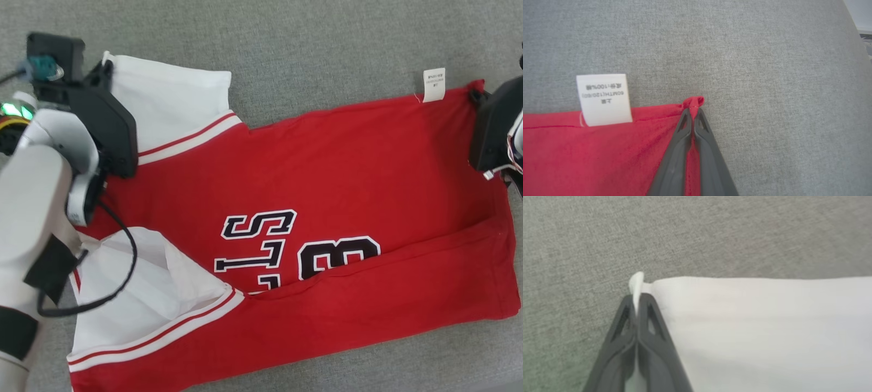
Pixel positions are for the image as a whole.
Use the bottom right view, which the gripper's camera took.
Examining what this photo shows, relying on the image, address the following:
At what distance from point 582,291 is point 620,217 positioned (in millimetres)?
39

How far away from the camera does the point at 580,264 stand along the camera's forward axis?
0.297 feet

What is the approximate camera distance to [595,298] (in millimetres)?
86

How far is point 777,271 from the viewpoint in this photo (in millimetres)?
114

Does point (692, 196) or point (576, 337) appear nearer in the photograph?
point (576, 337)

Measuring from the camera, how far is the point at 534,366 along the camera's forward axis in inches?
2.74

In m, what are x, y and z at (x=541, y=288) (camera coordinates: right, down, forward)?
(-0.056, -0.002, 0.082)

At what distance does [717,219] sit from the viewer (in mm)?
117

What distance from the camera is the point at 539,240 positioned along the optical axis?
9.1cm

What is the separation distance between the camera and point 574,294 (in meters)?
0.085

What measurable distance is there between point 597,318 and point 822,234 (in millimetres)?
104

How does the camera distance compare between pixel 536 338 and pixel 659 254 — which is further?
pixel 659 254

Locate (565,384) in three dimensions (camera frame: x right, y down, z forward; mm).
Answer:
(-40, 28, 71)

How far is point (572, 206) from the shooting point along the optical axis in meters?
0.103

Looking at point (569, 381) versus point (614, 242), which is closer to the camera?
point (569, 381)

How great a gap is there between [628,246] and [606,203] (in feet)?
0.086

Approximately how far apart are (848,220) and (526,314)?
14.6cm
